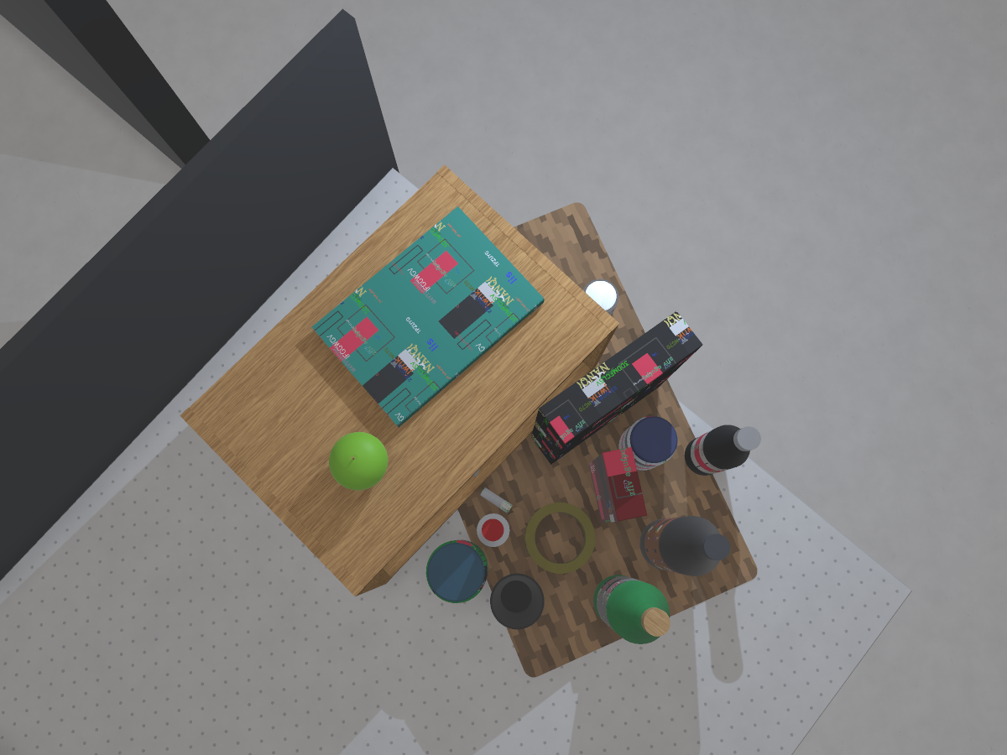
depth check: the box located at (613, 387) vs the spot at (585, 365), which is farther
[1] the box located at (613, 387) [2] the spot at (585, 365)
[2]
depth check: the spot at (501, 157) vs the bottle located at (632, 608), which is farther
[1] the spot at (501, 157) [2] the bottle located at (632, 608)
[1]
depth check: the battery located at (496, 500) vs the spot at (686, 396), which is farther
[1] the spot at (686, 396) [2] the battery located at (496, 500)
[1]
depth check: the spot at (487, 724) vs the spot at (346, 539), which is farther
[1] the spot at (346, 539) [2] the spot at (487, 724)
[2]
